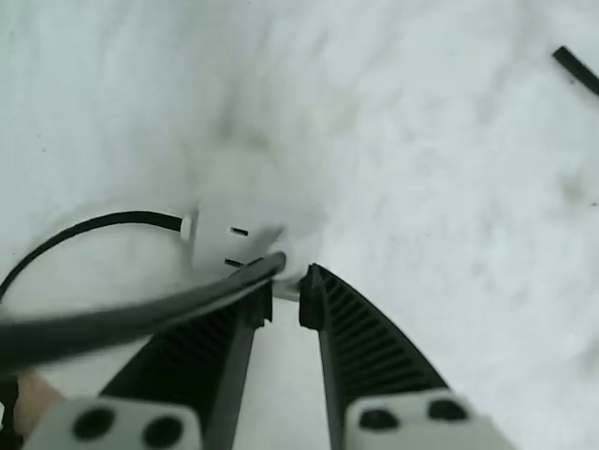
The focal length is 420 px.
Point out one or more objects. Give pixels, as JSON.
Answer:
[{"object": "socket", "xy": [229, 239]}, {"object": "plug", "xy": [279, 267]}]

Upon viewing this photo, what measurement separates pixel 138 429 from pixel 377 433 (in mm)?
41

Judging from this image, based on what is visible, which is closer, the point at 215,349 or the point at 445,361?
the point at 215,349

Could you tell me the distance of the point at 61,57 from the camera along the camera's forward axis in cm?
16.8

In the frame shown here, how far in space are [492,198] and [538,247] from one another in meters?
0.024

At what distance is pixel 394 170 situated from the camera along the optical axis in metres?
0.156

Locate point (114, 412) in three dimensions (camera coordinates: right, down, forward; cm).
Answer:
(-3.4, 3.3, 7.5)

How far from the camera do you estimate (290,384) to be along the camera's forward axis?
0.169 metres

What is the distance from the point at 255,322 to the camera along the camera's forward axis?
0.388ft

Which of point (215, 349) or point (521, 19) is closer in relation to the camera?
point (215, 349)

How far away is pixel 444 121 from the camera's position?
15.1cm

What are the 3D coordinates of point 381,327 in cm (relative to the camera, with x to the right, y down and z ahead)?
(1.8, 2.6, 10.6)

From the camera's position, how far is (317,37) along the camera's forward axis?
154 millimetres

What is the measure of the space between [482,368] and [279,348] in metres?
0.077

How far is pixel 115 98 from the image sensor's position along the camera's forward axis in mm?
167

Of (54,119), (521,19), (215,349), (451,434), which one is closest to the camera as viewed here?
(451,434)

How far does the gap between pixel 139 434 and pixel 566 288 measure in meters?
0.145

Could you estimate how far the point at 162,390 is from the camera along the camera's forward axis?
8.4 cm
